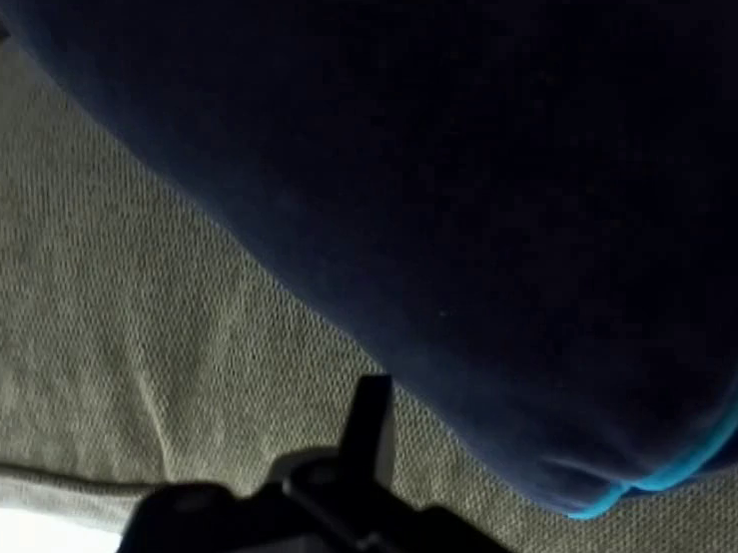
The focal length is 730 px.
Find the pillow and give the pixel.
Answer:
(451,189)

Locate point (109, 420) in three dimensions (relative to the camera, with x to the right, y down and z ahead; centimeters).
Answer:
(-13.5, 7.6, 40.1)

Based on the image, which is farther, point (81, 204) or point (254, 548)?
point (81, 204)

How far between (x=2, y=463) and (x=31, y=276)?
11.6 cm

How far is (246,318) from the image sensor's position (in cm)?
35.8

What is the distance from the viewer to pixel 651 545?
0.980ft

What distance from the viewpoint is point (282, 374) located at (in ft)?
1.157

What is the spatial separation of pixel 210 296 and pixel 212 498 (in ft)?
0.856

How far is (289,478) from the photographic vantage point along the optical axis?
4.54 inches

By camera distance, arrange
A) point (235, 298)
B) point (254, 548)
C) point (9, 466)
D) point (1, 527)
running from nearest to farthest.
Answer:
point (254, 548) < point (235, 298) < point (9, 466) < point (1, 527)

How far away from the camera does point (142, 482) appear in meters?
0.416

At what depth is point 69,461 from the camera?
0.421 metres

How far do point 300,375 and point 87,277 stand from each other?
0.404 ft

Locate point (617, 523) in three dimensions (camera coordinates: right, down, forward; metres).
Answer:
(0.107, 0.107, 0.303)

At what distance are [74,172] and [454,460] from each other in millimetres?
239

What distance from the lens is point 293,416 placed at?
0.353 metres

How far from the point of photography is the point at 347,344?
0.338 m

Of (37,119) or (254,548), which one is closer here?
(254,548)
